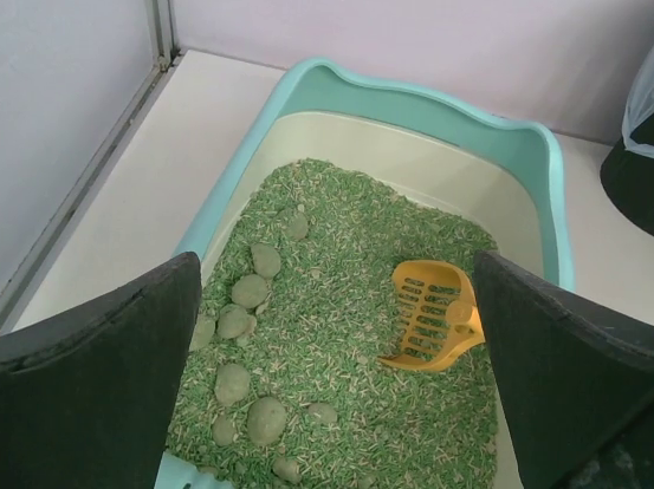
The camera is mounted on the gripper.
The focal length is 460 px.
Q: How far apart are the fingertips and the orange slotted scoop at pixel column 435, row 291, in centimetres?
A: 33.2
